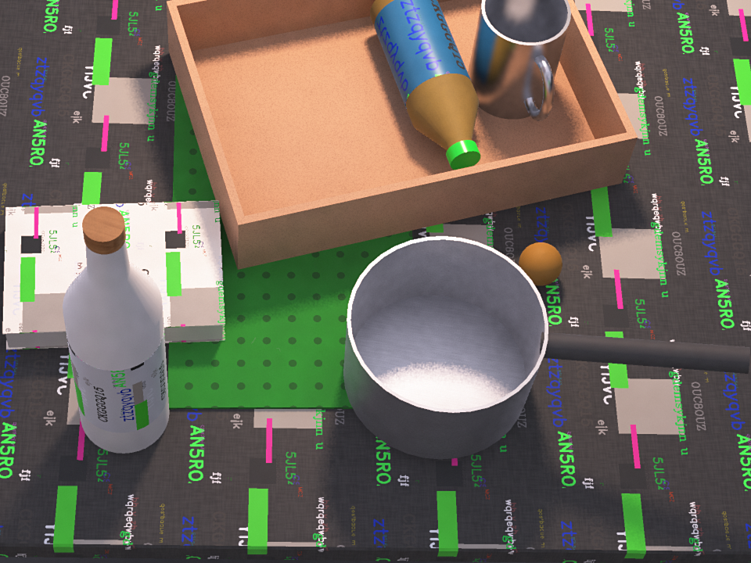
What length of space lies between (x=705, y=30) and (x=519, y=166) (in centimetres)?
32.2

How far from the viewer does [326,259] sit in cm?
155.9

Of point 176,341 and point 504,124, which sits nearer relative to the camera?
point 176,341

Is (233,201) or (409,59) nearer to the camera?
(233,201)

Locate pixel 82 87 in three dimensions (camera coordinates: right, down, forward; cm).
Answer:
(-28.3, -18.7, 164.2)

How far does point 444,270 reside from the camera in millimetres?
1509

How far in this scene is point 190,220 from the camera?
1535mm

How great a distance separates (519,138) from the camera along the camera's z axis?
1.643m

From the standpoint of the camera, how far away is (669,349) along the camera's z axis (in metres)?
1.406

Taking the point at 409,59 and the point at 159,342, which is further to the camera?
the point at 409,59

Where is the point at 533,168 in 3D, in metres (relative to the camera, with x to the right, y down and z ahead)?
(0.144, -0.103, 1.554)

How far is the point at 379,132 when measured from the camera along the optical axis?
1.634 m

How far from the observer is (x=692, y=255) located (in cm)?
159.6

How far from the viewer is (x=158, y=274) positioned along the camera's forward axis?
1.504 meters

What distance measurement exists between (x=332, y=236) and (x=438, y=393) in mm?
178

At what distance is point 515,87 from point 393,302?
246 millimetres

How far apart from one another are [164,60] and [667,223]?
513 mm
